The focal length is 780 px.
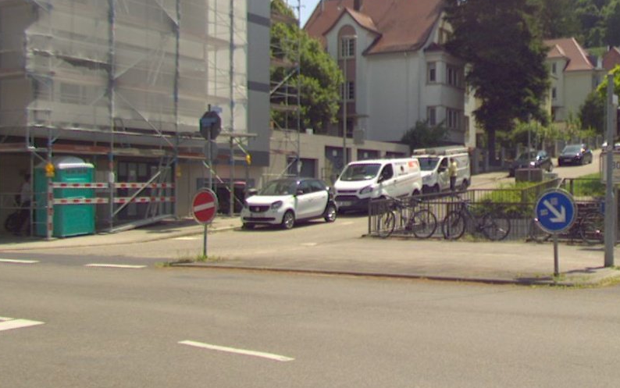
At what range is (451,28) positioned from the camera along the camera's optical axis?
53.9 meters

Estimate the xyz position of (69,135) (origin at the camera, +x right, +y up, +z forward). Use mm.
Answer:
(-6998, 1710, 24479)

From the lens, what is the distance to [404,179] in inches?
1200

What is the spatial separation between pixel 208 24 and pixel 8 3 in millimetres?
6894

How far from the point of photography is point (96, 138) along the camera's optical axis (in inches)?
994

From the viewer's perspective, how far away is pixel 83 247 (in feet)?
71.7

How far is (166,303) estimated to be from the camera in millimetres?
10487

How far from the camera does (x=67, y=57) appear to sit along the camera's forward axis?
23.3 metres

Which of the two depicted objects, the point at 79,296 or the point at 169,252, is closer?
the point at 79,296

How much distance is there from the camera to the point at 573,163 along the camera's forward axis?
173ft

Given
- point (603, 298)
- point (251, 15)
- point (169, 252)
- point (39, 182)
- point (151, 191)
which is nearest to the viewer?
point (603, 298)

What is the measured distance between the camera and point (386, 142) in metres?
53.8

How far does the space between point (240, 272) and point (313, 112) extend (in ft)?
121

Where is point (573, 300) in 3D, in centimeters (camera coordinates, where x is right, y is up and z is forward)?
(367, -145, 1047)

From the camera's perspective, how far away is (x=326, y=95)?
49481 millimetres

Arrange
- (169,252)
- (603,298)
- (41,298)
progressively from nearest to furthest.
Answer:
(603,298), (41,298), (169,252)

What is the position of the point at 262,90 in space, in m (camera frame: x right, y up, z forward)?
(-1.87, 4.24, 33.44)

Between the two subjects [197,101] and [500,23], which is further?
[500,23]

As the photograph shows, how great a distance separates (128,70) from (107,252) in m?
7.09

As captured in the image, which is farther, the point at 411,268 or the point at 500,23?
the point at 500,23

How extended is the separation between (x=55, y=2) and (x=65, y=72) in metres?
3.51

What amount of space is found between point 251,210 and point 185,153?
248 inches

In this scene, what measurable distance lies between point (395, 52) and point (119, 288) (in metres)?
43.2
